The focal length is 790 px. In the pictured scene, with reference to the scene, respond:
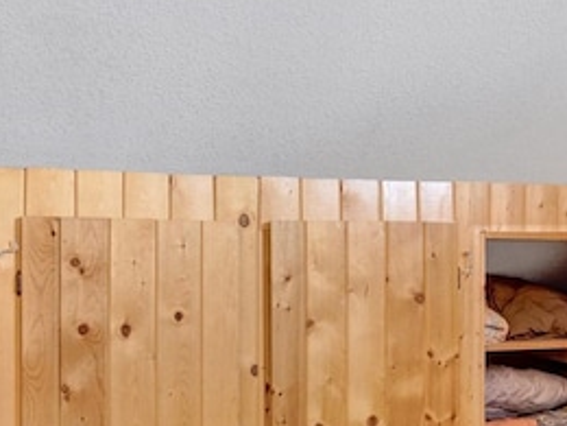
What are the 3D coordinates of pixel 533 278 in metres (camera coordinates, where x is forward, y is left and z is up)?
(3.59, -1.12, -0.30)

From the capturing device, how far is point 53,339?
223 cm

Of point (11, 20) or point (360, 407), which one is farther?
point (360, 407)

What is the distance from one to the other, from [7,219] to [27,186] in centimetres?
11

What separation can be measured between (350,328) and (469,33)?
94 cm

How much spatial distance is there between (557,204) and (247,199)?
3.74 feet

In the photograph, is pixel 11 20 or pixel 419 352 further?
pixel 419 352

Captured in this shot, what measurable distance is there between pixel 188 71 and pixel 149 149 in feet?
1.05

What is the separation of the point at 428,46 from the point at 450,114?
32 centimetres

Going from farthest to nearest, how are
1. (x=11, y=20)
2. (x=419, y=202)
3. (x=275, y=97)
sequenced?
(x=419, y=202)
(x=275, y=97)
(x=11, y=20)

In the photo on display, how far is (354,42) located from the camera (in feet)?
7.03

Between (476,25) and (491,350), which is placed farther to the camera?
(491,350)

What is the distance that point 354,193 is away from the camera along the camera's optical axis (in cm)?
266

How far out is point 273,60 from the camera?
2149 millimetres

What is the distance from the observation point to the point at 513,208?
2817 mm

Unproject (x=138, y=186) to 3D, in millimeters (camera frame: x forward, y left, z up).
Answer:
(2429, 444, 74)

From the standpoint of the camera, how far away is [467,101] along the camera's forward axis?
7.92 feet

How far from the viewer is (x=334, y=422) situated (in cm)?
248

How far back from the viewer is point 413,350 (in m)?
2.59

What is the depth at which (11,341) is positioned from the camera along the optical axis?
7.31 ft

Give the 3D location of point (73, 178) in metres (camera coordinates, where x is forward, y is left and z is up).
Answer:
(2.36, 0.63, 0.10)

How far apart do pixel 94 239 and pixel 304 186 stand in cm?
70

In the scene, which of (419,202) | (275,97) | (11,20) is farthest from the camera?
(419,202)
